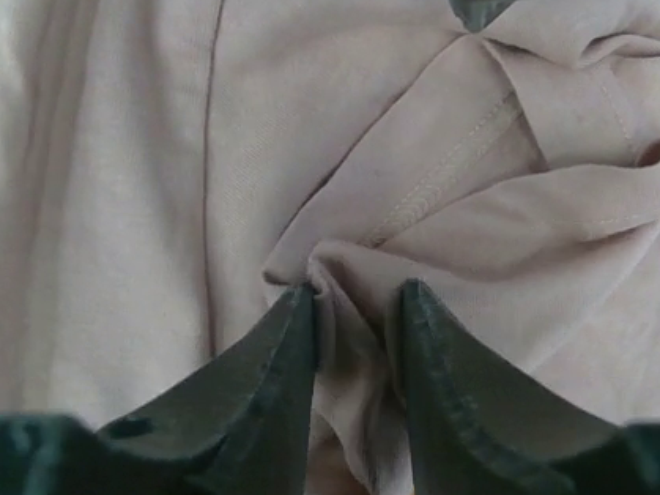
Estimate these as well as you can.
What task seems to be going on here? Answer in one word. Folding
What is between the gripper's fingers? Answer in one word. Cloth
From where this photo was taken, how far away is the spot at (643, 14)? Roughly 159 mm.
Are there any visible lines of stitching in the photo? Yes, there are.
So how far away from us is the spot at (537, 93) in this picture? Roughly 161 mm.
